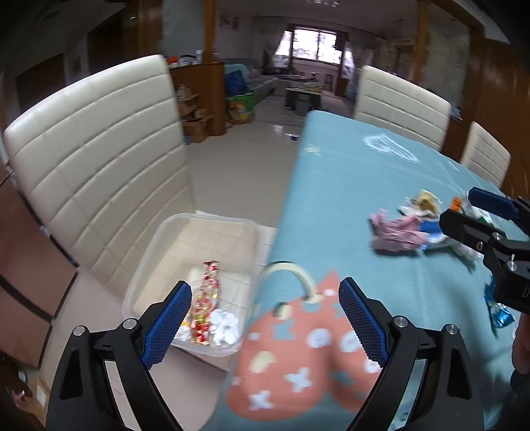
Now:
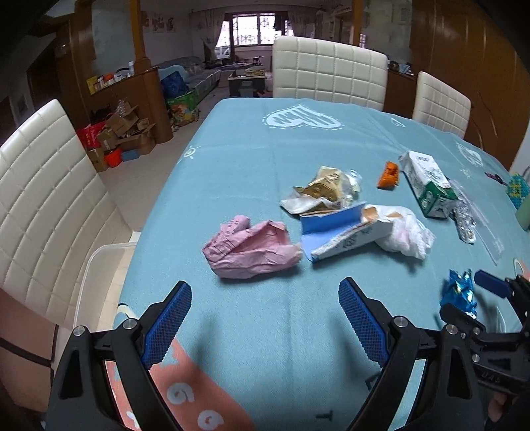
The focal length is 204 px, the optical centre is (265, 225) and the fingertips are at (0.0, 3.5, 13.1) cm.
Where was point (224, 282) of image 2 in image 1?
[377, 252]
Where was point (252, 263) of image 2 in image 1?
[405, 239]
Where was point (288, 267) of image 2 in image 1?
[415, 249]
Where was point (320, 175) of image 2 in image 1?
[423, 194]
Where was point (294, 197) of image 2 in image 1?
[408, 206]
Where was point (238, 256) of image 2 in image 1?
[401, 232]
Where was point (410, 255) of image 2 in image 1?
[471, 259]
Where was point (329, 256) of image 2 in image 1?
[433, 248]
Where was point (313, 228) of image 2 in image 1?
[423, 229]
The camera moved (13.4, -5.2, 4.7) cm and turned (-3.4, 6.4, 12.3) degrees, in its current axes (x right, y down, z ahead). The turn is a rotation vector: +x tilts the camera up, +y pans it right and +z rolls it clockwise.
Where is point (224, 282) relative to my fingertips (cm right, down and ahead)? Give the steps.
Match in image 1: (377, 252)
Lens distortion: too large to triangulate
Depth ≈ 16.0 cm
Right of the camera ≈ -3.3 cm
Down from the camera ≈ 4.7 cm
From the fingertips = (right, down, depth) - fingertips = (-3.3, 4.7, 16.0) - (0.0, 3.5, 13.1) = (-3.3, 1.2, 2.9) cm
Is that point where the fingertips would close? no
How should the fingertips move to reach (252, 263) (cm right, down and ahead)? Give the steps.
Match in image 1: (405, 239)
Lens distortion: too large to triangulate
Depth ≈ 14.4 cm
Right of the camera = (x - centre x) · depth / focal length = (252 - 265) · 14.4 / 204 = -0.9 cm
Down from the camera = (y - centre y) · depth / focal length = (263 - 225) · 14.4 / 204 = 2.7 cm
From the fingertips = (right, down, depth) - fingertips = (-0.9, 2.7, 14.4) - (0.0, 3.5, 13.1) = (-0.9, -0.8, 1.3) cm
Is that point where the fingertips would close? no
